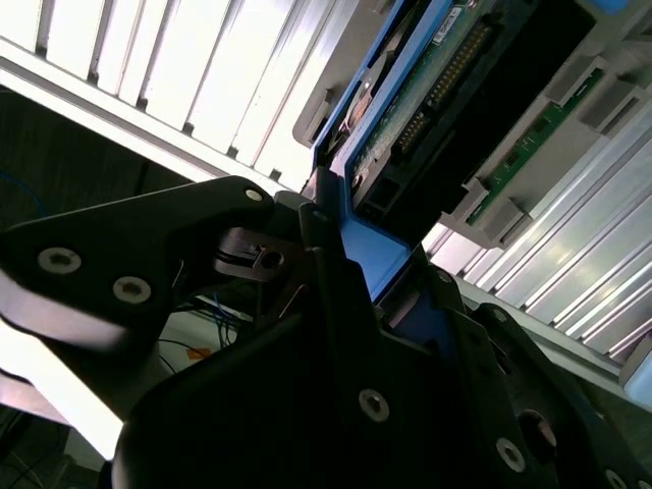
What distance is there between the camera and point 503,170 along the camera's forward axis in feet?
1.02

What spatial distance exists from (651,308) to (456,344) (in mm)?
426

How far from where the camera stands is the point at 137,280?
71 millimetres

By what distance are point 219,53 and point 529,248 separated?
1.015 feet

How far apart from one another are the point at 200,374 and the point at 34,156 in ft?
4.91

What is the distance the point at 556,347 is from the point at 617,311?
7.0cm

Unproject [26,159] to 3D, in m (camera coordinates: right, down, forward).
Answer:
(-0.930, -0.259, 1.245)

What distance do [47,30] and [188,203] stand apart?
0.30 meters

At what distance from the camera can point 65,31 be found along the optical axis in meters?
0.29

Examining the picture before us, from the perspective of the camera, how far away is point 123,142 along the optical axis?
0.34m

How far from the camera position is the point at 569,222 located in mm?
351

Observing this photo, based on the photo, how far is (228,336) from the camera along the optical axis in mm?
1363

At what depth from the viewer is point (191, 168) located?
0.34 meters

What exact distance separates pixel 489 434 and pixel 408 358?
23 millimetres

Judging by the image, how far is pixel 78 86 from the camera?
31.5 centimetres

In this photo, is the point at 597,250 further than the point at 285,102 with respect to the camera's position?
Yes

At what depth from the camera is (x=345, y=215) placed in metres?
0.12

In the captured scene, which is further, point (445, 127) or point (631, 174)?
point (631, 174)

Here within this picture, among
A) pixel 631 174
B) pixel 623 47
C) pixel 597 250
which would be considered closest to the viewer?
pixel 623 47

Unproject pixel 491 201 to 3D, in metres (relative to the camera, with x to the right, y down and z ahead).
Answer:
(0.128, -0.031, 0.308)

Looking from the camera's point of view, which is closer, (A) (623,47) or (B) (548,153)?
(A) (623,47)

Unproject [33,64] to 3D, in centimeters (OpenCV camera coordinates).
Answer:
(-22.5, -13.7, 30.8)

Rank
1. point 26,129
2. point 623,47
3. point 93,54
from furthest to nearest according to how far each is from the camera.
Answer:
point 26,129 → point 93,54 → point 623,47
